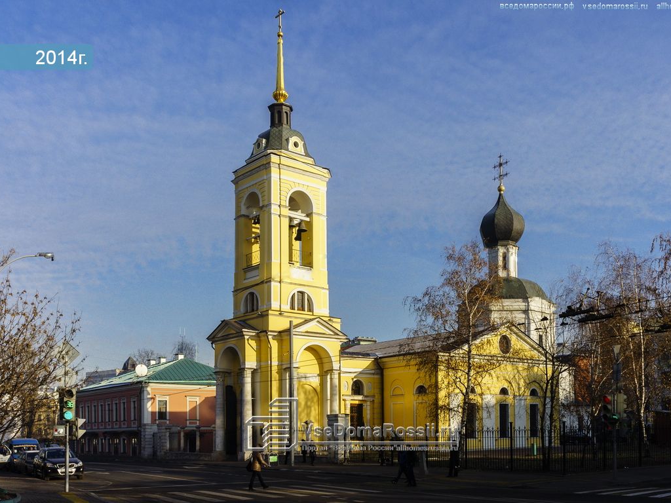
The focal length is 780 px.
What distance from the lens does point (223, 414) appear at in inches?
1935

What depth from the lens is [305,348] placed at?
49.0 meters

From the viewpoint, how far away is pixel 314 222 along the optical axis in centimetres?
5148

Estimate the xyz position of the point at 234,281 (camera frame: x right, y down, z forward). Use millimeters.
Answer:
(-6684, 2026, 52301)

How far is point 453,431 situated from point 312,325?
1110 centimetres

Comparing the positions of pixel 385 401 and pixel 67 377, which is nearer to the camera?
pixel 67 377

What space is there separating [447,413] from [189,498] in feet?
85.3

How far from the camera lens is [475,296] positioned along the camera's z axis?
137 feet

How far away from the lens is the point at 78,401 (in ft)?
241

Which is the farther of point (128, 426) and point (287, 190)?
point (128, 426)

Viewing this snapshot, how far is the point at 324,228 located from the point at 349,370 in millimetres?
9725

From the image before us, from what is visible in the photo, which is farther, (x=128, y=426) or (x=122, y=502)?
(x=128, y=426)

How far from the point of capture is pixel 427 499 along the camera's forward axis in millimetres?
21921

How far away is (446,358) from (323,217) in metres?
14.3

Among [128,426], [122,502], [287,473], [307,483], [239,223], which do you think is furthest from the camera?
[128,426]

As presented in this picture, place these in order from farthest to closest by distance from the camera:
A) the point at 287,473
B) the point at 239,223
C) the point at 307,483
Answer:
the point at 239,223 > the point at 287,473 > the point at 307,483

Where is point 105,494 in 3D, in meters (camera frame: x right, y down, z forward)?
(-7.16, 7.57, 24.56)

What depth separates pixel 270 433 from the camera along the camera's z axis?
47.1m

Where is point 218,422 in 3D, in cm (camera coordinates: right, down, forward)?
(-725, 1062, 4878)

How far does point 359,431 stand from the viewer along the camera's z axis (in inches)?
2064

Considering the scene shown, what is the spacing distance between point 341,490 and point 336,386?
23296 millimetres

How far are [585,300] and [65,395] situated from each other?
29.8 m

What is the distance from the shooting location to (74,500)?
2242 cm
